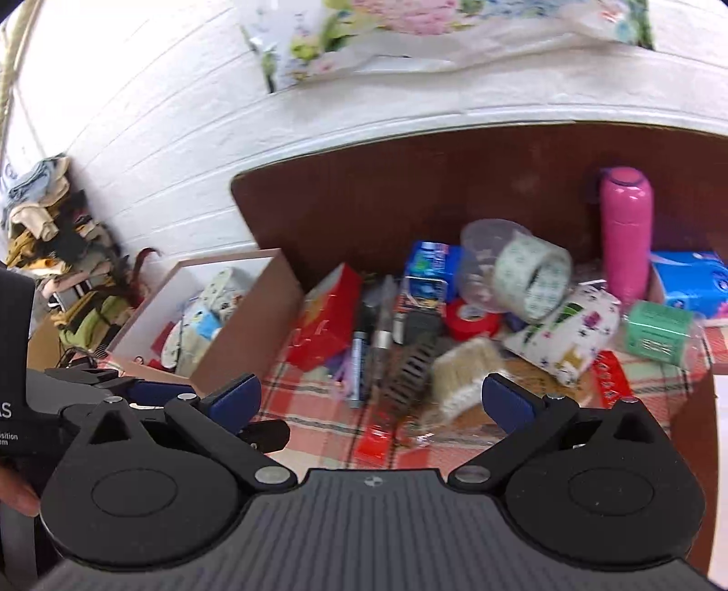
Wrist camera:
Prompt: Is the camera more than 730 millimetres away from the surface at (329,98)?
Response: No

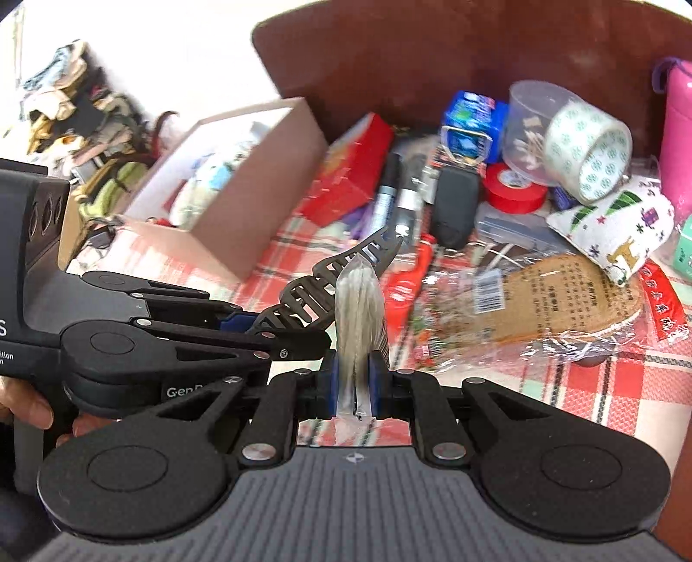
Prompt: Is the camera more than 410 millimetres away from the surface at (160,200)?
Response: Yes

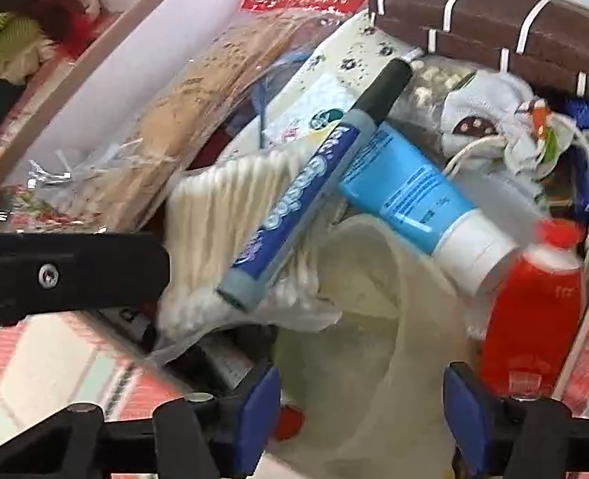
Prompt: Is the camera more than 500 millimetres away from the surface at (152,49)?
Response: No

